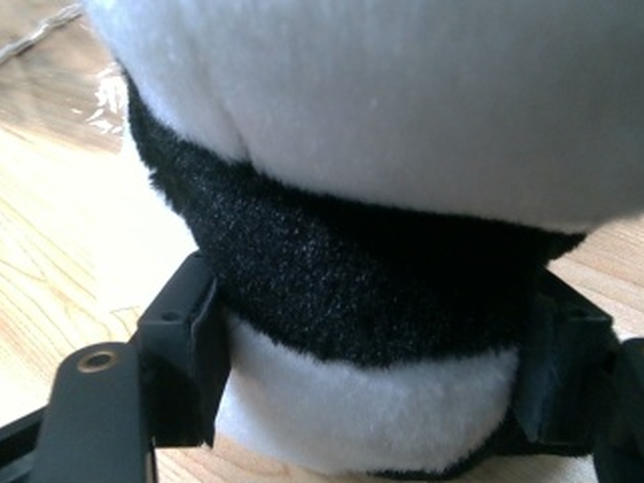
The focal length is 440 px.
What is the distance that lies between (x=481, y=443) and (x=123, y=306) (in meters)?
0.154

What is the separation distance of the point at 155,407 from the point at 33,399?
132 millimetres

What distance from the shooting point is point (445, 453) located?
0.081m

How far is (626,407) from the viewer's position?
0.200 ft

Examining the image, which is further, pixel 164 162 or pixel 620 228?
pixel 620 228

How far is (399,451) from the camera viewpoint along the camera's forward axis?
0.079 meters

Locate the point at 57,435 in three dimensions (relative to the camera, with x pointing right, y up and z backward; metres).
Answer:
(-0.031, -0.023, -0.051)

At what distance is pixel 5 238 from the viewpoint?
217 mm

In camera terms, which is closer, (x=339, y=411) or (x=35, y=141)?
(x=339, y=411)

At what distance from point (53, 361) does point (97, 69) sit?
0.741 ft

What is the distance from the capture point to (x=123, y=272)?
0.197 m

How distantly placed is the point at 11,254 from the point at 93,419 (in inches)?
7.89

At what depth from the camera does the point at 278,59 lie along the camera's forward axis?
0.044 meters

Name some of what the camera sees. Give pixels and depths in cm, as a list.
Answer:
- panda (395, 99): 4.4 cm

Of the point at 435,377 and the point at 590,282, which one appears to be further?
the point at 590,282

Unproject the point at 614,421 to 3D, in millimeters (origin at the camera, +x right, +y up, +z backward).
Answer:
(44, -27, -66)

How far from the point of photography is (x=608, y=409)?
0.221 ft

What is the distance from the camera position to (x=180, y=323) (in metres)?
0.067
